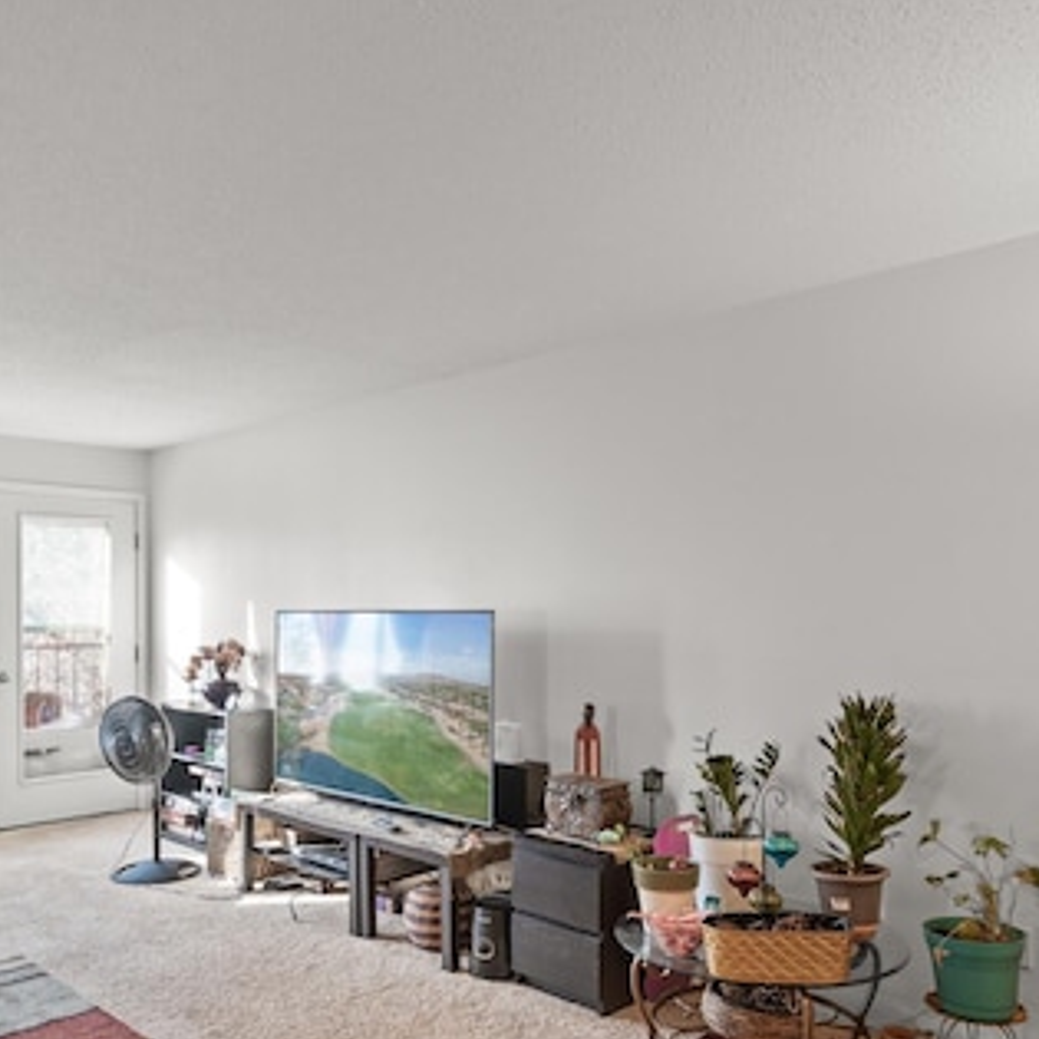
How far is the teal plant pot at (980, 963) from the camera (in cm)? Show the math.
Opposite edges: (967, 918), (967, 1021)
Actual size ≈ 28.2 cm
Size in pixels = 1021 − 918 = 103 px
Focal length ≈ 990 px
Distance from the camera = focal length × actual size / size in pixels = 990 × 28.2 / 103 = 271.0 cm
